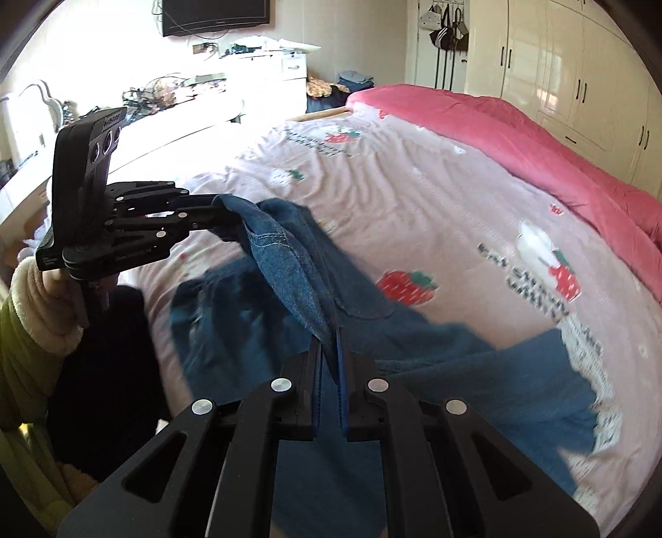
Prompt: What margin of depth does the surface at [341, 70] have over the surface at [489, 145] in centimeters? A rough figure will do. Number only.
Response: 137

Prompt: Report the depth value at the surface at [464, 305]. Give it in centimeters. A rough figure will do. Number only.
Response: 25

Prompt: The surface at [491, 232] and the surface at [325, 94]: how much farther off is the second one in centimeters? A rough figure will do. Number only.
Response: 117

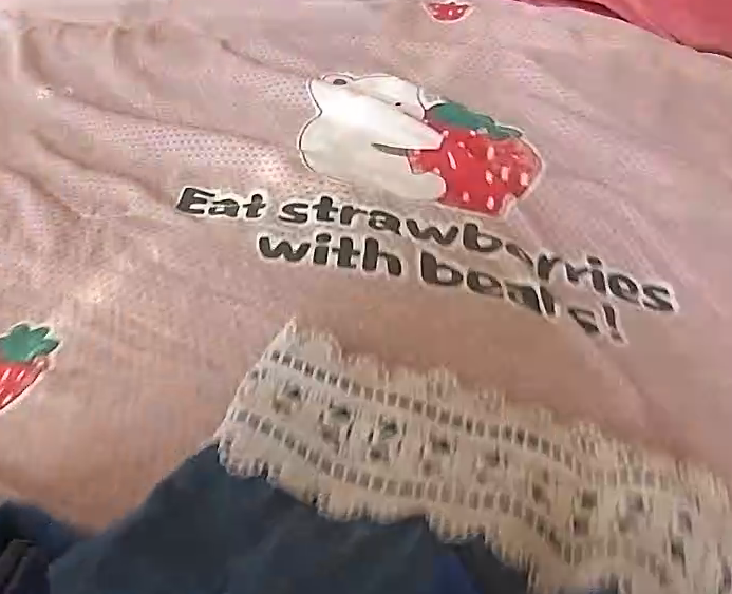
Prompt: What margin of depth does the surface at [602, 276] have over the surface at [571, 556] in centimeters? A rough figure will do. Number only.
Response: 11

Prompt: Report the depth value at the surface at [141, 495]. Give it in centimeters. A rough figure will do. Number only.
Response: 22

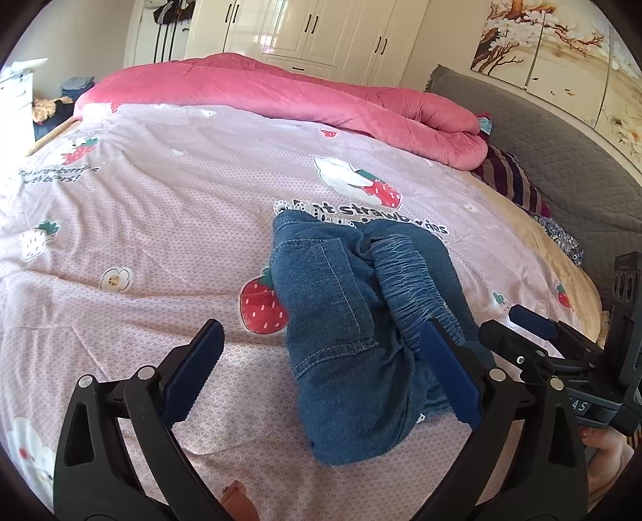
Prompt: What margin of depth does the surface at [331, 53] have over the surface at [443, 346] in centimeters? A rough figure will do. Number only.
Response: 183

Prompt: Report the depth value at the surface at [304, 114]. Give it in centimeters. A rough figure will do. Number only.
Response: 57

